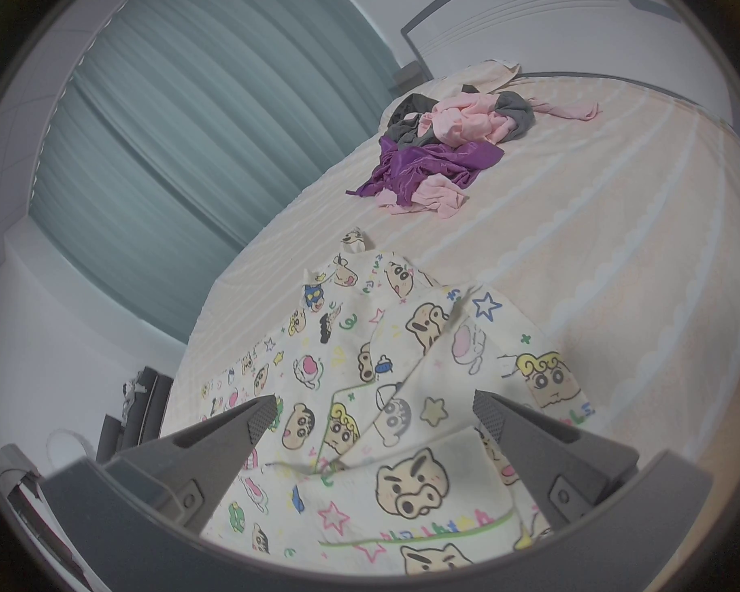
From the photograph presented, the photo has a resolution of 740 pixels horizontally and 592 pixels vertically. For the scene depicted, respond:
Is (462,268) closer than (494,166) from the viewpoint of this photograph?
Yes

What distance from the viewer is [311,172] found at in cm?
129.4

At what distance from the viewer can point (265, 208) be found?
1.356m

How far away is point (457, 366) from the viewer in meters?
0.162

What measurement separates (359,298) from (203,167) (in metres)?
1.616

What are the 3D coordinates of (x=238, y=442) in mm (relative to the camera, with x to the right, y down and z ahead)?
(-47, 53, 58)

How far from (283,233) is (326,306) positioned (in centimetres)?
57.6

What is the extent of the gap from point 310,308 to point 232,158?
1455 mm

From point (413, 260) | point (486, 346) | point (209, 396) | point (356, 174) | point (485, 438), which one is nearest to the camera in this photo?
point (485, 438)

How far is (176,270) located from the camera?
1.381 meters

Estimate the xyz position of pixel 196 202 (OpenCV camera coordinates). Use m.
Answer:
(-1.257, -0.667, 1.161)

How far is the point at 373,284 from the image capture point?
27.0 cm

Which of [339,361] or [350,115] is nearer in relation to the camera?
[339,361]

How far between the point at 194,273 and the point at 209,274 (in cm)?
13.6

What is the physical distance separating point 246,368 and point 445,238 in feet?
1.325

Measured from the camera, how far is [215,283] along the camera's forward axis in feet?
4.041

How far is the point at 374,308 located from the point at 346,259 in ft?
0.258

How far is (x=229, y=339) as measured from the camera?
19.18 inches

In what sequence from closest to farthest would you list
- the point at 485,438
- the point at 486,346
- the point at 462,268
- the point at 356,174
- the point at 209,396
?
the point at 485,438 < the point at 486,346 < the point at 462,268 < the point at 209,396 < the point at 356,174

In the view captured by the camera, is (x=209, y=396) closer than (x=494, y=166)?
No

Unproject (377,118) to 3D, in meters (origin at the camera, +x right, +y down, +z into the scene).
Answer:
(0.057, -1.275, 1.223)

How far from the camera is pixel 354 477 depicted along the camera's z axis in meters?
0.122

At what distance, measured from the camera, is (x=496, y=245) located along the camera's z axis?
0.203 m
